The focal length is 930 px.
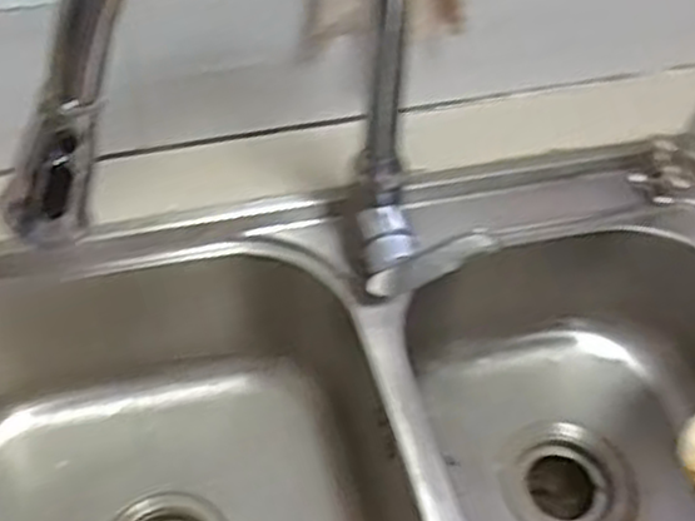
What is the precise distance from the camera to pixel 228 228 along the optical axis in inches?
31.15

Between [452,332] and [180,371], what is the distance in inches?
9.93

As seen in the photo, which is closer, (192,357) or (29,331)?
(29,331)

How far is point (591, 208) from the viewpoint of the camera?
0.82 meters

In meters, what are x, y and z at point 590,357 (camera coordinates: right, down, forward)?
(0.214, 0.085, 0.866)

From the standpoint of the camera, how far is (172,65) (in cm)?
75.6

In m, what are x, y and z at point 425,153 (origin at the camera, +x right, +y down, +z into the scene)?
(0.067, -0.094, 0.823)

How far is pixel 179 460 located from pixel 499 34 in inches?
19.64

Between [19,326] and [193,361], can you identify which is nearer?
[19,326]

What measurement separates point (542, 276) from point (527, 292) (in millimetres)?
22

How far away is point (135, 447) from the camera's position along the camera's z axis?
0.84 meters

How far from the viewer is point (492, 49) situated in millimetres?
901

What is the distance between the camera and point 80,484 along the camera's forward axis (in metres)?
0.81

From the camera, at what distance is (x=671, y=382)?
0.85 meters

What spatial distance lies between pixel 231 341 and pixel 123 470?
5.88 inches

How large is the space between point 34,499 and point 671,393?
0.56 meters

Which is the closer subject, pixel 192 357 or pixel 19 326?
pixel 19 326

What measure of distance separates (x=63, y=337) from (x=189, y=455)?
0.530 ft

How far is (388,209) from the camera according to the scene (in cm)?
69.4

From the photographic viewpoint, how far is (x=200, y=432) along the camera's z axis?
33.80 inches

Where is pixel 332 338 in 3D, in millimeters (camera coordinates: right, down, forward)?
(-14, 65, 790)
